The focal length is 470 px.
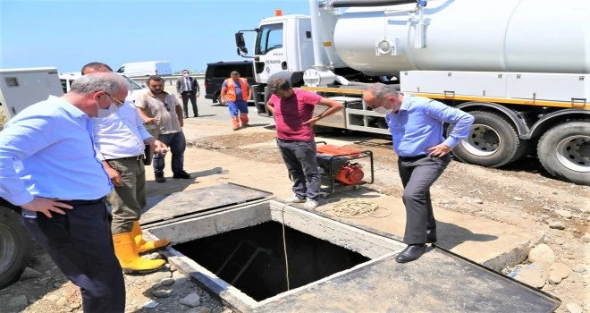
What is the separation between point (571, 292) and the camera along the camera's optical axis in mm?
3633

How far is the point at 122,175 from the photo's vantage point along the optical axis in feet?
12.7

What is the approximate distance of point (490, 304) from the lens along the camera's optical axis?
2998mm

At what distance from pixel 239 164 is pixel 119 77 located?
18.8ft

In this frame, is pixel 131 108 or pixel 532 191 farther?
pixel 532 191

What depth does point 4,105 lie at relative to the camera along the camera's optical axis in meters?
7.43

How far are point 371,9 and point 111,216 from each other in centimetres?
589

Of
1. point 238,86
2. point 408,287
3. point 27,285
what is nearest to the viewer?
point 408,287

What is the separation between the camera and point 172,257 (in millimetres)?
4035

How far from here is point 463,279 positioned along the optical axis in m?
3.32

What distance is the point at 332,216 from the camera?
498 cm

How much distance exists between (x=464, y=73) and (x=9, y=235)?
6.21 meters

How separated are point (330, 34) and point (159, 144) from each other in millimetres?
5900

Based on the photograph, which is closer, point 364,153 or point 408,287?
point 408,287

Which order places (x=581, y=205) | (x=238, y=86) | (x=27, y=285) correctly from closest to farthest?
(x=27, y=285) < (x=581, y=205) < (x=238, y=86)

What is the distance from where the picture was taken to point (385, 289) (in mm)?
3242

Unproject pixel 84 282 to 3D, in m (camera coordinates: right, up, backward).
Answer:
(-1.15, -0.69, -2.57)

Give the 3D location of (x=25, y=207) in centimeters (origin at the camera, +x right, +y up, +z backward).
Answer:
(-135, -26, -235)

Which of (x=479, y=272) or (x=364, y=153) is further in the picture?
(x=364, y=153)

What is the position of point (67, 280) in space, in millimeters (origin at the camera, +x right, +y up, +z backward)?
(-1890, -1029, -3908)

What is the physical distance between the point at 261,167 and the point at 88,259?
17.9ft

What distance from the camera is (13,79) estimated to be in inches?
295

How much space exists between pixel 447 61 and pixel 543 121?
1793 millimetres
